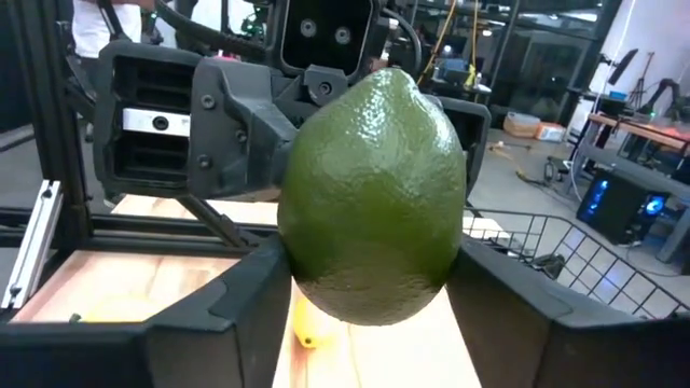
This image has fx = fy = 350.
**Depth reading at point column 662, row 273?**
Point column 662, row 273 has a depth from the camera of 2.401 meters.

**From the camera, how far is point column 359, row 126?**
The camera sees point column 359, row 126 at a depth of 0.083 meters.

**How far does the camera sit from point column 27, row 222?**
From the lens, point column 27, row 222 is about 0.497 meters away.

